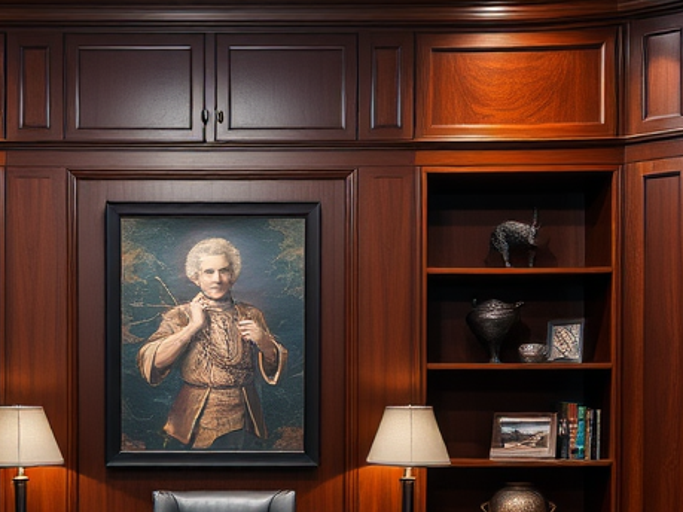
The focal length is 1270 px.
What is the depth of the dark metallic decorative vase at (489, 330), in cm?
536.3
